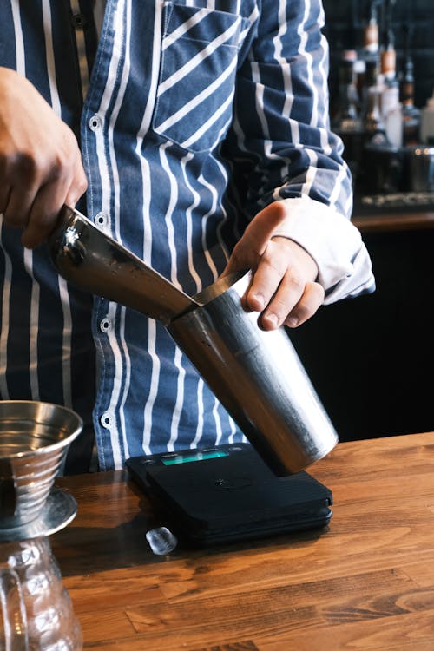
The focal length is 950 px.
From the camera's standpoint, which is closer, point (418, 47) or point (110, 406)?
point (110, 406)

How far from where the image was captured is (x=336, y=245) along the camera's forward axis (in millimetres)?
1157

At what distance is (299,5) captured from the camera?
4.33ft

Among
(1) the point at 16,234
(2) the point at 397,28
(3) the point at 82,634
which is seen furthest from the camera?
(2) the point at 397,28

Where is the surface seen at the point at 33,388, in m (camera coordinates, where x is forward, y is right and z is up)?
(1.25, -0.24, -0.08)

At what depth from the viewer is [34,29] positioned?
1154 mm

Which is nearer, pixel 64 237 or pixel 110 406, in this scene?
pixel 64 237

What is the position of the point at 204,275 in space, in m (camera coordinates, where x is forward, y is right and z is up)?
(1.29, -0.02, 0.07)

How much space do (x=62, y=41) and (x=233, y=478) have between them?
22.7 inches

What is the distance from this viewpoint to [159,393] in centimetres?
127

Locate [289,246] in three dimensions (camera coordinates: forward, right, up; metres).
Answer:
(1.08, 0.08, 0.09)

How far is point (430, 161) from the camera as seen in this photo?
2.86m

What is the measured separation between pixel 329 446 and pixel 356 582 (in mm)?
131

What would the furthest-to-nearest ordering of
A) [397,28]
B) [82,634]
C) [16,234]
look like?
[397,28], [16,234], [82,634]

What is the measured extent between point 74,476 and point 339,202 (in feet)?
1.71

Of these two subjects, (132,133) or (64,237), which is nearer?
(64,237)

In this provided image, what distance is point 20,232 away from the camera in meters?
1.20

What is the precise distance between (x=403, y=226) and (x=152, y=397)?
4.64 feet

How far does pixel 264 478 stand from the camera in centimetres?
101

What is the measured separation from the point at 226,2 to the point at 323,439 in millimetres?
645

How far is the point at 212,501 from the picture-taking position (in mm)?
959

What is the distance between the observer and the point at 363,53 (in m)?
3.12

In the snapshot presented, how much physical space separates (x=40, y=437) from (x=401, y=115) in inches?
101
